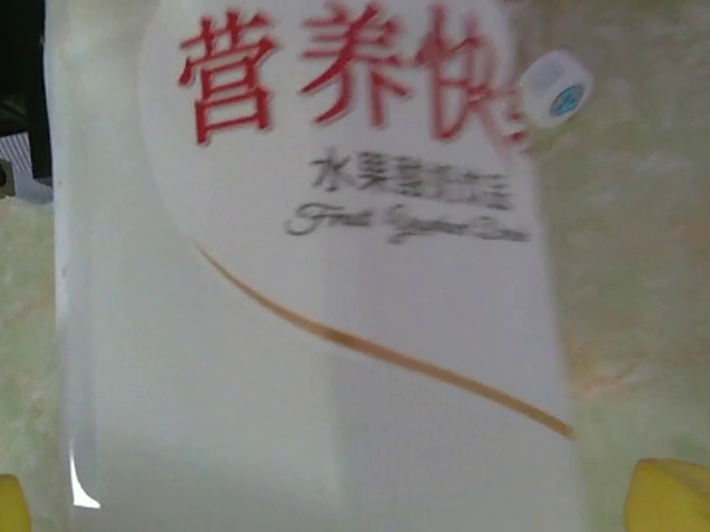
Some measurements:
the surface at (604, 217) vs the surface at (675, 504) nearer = The surface at (675, 504)
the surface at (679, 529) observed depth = 8.3 cm
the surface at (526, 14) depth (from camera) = 33.0 cm
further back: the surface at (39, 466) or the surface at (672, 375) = The surface at (39, 466)
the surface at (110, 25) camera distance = 6.8 cm
